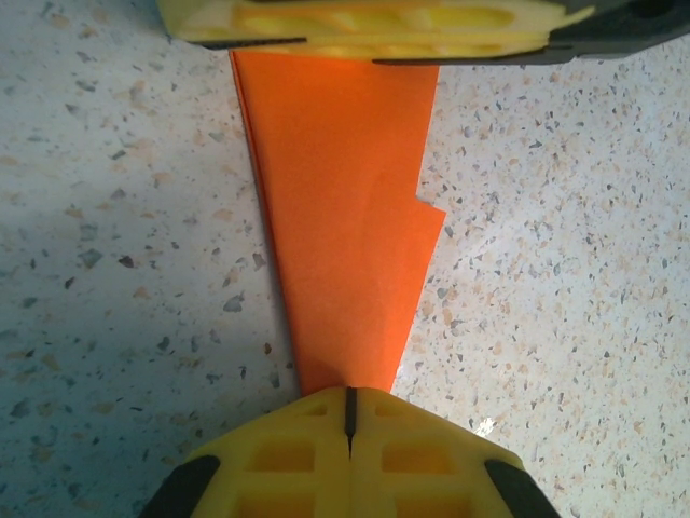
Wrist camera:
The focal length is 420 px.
Prompt: Say how far the spot at pixel 382,145 is from the paper plane at pixel 345,215. Measure in m. A rough figure will do. Use a full sentence.
Response: A string stretched from the spot at pixel 382,145 to the paper plane at pixel 345,215 would measure 0.02 m.

Prompt: What's the spatial distance between the spot at pixel 23,131 and the spot at pixel 616,214, in m? A rough figure will do. Use a full sentence.
Response: The spot at pixel 23,131 and the spot at pixel 616,214 sit about 0.16 m from each other.

Prompt: whats closer to the camera the paper plane at pixel 345,215 or the spot at pixel 498,187
Use a full sentence.
Response: Measured from the camera, the closer of the paper plane at pixel 345,215 and the spot at pixel 498,187 is the paper plane at pixel 345,215.

